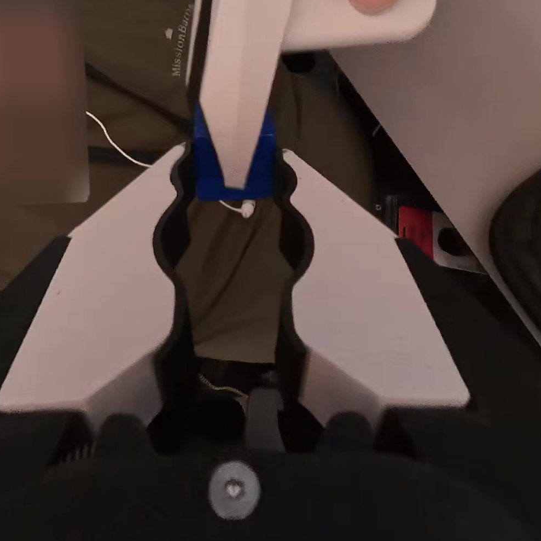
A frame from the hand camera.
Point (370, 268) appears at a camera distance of 0.089 m.
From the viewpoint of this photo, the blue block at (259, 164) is 0.131 m away.
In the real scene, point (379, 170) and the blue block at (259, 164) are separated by 0.331 m, point to point.
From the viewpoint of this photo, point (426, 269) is 0.090 m away.
